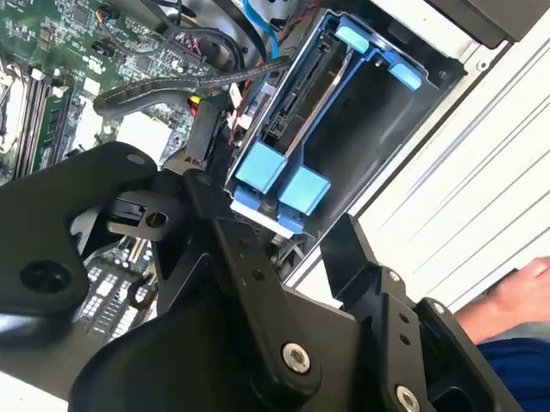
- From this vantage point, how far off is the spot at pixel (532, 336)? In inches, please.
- The spot at pixel (532, 336) sits about 28 in away.
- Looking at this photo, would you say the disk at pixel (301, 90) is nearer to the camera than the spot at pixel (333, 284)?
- nope
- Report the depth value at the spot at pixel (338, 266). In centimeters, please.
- That's 14 cm.
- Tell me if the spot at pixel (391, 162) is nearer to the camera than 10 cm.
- nope
